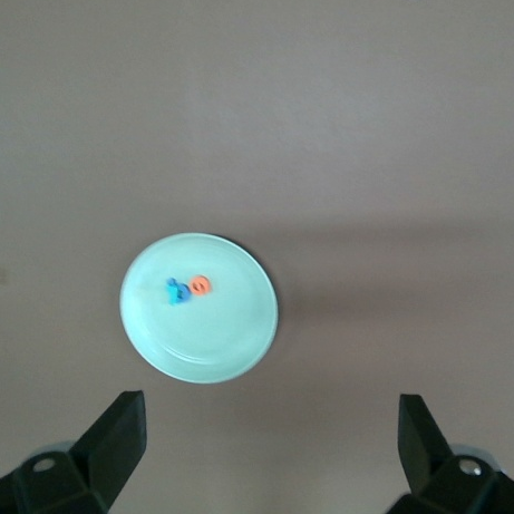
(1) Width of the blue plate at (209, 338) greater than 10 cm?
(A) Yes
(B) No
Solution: (A)
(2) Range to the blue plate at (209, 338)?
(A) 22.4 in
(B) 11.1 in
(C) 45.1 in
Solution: (A)
